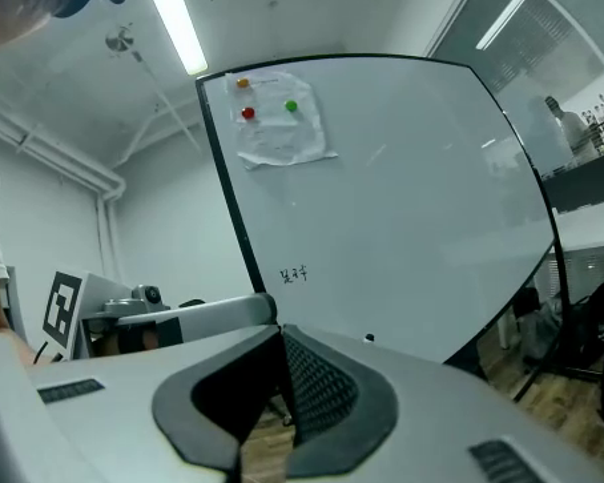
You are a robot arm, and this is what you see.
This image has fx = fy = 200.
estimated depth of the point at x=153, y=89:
64.6 inches.
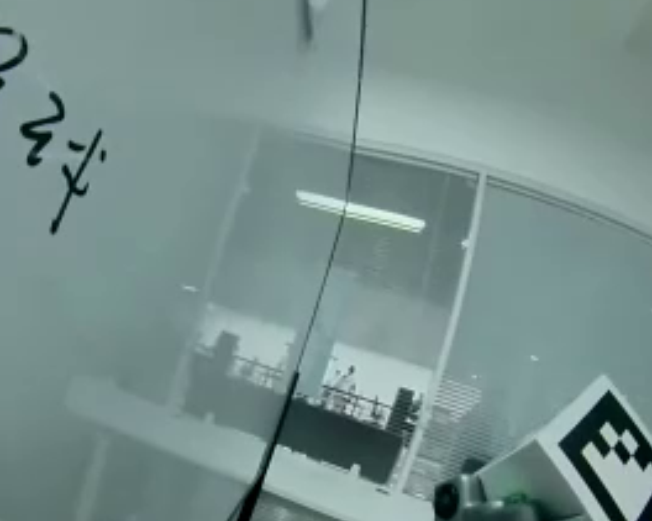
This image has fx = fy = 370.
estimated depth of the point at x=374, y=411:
67.7 inches.
